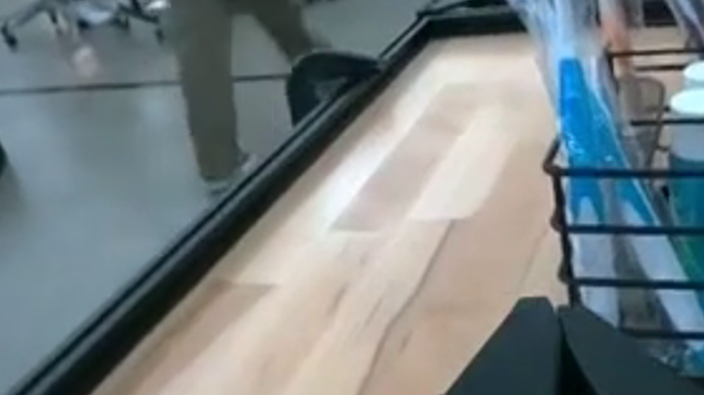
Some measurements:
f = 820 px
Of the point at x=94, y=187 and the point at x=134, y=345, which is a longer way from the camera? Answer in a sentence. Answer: The point at x=94, y=187 sits farther back.
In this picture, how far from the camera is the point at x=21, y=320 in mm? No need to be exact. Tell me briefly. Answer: Maybe 2150 millimeters.
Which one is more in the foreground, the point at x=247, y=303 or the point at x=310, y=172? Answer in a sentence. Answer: The point at x=247, y=303 is nearer.
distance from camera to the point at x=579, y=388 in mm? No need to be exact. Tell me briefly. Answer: Roughly 82 millimeters.
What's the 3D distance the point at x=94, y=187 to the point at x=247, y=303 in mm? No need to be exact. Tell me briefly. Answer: Close to 2452 millimeters.
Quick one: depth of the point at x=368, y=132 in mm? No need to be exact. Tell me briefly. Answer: Close to 605 millimeters.
